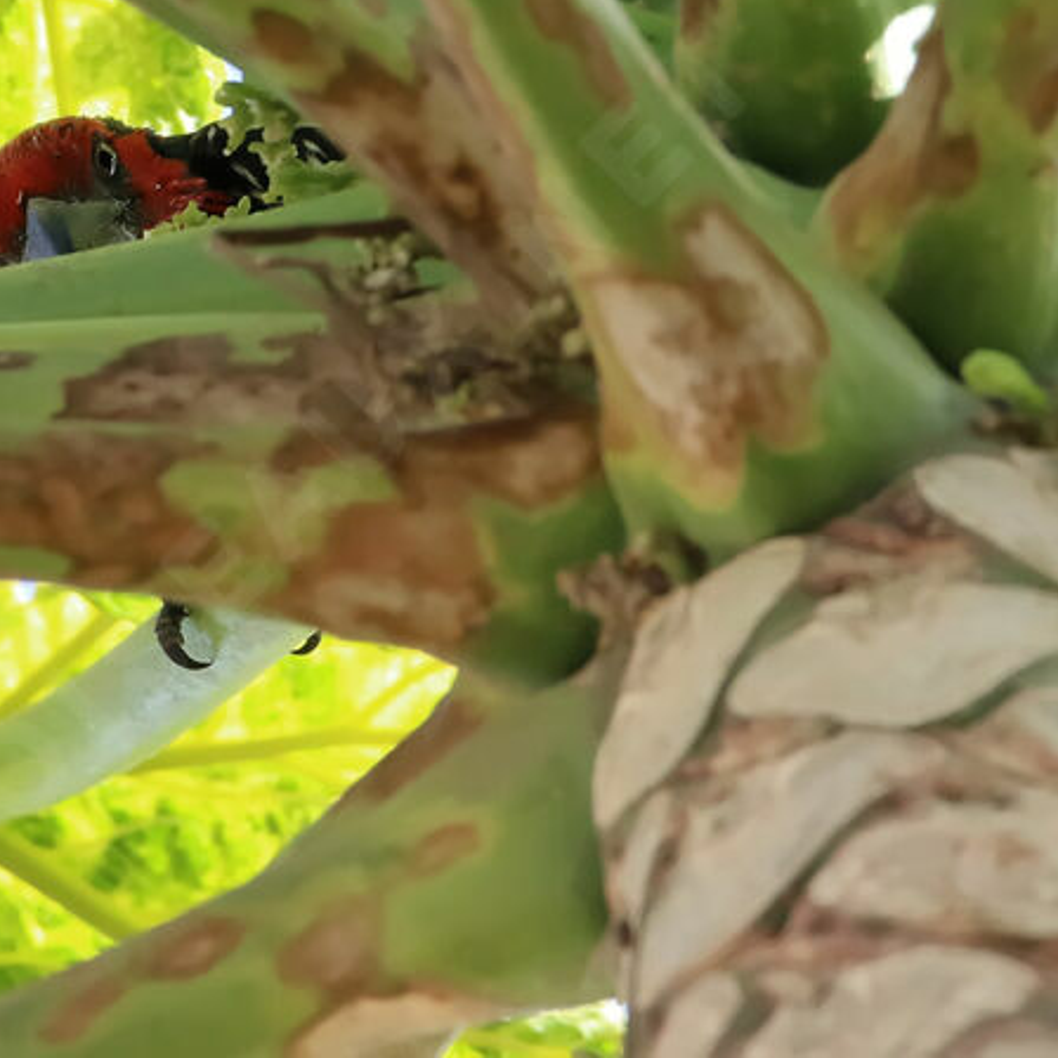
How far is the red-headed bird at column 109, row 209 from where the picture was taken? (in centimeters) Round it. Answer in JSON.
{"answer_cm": 61}

